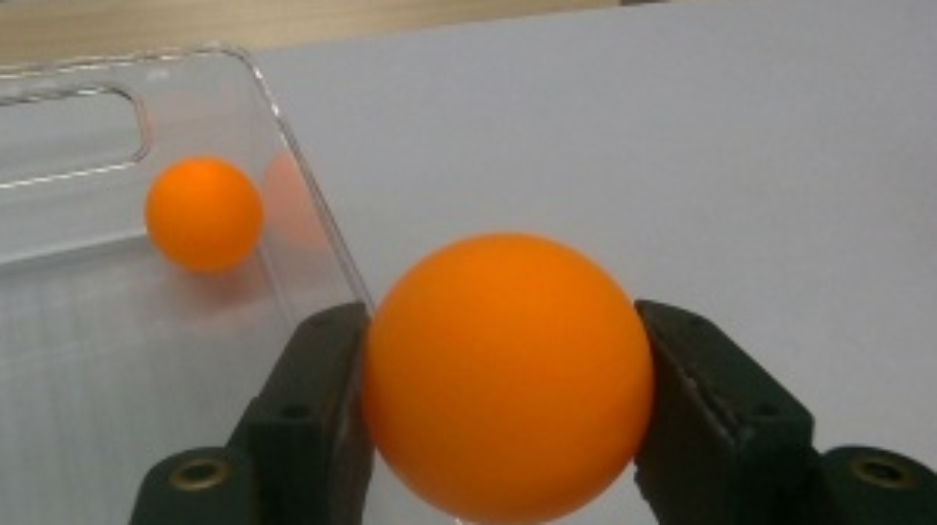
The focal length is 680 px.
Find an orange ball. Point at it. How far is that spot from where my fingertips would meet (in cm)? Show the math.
Where the fingertips would meet: pixel (492, 360), depth ≈ 11.4 cm
Orange ball: pixel (510, 367), depth ≈ 7.0 cm
Ahead = object depth - fingertip depth = 7.0 - 11.4 = -4.4 cm
Right of the fingertips ≈ -0.2 cm
Down from the fingertips ≈ -0.2 cm
Straight-line distance = √(ahead² + right² + down²) = √((-4.4)² + (-0.2)² + (-0.2)²) = 4.4 cm
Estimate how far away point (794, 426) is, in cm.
6.2
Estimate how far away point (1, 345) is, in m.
0.23
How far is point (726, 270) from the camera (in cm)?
30.4
